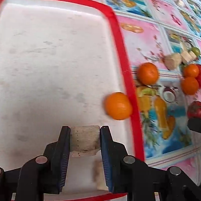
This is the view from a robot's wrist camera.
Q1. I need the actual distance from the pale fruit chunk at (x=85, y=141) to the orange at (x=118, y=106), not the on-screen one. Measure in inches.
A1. 3.1 inches

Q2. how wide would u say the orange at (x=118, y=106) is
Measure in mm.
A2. 35 millimetres

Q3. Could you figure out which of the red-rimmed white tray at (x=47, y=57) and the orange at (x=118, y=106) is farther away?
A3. the red-rimmed white tray

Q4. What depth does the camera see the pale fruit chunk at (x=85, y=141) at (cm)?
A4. 11.0 centimetres

